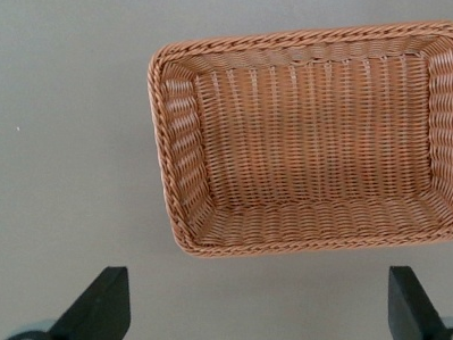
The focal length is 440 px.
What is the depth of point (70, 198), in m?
0.55
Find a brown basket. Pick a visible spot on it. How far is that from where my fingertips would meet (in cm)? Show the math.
Where the fingertips would meet: at (259, 276), depth: about 16.4 cm
Brown basket: at (304, 139), depth: about 52.7 cm
Forward = object depth - fingertip depth = 52.7 - 16.4 = 36.3 cm
Right of the fingertips: about 3.1 cm
Down from the fingertips: about -2.7 cm
Straight-line distance = sqrt(forward^2 + right^2 + down^2) = sqrt(36.3^2 + 3.1^2 + (-2.7)^2) = 36.5 cm
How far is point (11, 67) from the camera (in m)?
0.52
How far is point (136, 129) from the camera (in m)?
0.53
